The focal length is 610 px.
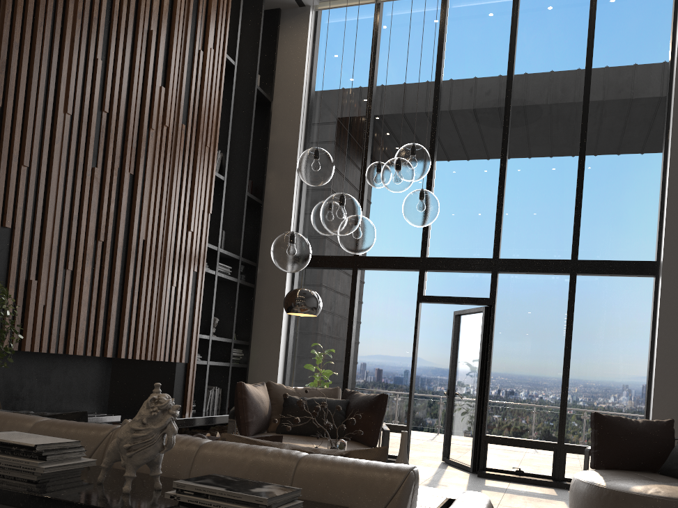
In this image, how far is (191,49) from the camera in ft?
21.1

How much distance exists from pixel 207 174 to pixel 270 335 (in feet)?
7.29

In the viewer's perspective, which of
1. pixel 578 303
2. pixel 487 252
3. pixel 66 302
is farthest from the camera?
pixel 487 252

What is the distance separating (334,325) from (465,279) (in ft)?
5.71

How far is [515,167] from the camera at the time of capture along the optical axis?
7.42 m

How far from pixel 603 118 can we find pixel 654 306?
2215 millimetres

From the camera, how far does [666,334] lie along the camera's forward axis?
6235 mm

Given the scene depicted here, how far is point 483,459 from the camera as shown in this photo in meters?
6.74

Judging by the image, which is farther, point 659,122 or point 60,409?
point 659,122

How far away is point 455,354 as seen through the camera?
25.6 feet

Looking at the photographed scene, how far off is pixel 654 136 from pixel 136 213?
5.53m

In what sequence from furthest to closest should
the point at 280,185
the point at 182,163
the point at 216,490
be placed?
the point at 280,185 → the point at 182,163 → the point at 216,490

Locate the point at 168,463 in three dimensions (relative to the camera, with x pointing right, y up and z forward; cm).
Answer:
(-51, -62, 175)

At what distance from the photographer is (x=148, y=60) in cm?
575

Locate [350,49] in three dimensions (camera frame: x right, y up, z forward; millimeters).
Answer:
(146, 2630, 8499)

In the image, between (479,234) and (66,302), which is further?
(479,234)

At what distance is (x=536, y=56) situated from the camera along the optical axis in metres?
7.62

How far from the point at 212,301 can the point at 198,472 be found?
5.39 metres

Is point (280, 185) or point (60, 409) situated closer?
point (60, 409)

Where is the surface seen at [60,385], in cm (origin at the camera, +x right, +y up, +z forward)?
(-243, -114, 522)

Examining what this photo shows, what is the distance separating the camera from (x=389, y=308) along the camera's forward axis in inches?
298

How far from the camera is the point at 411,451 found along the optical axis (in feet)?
27.6

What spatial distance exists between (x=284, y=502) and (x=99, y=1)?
16.2 feet
